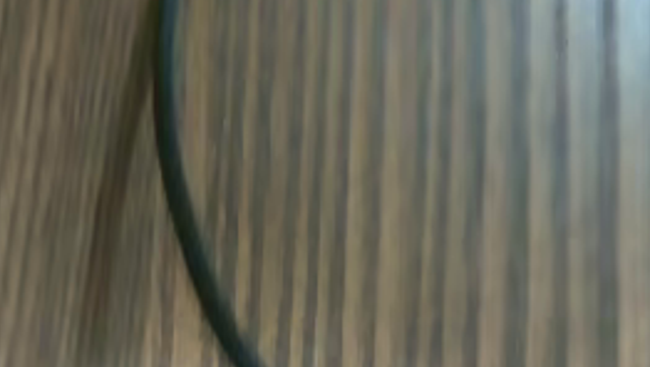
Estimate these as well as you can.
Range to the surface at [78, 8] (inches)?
The surface at [78, 8] sits about 5.4 inches away.

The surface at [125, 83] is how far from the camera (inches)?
Close to 5.4 inches.

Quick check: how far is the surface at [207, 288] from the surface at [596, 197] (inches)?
Somewhere around 2.7 inches.

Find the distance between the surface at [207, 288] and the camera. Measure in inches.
Looks like 5.4 inches.

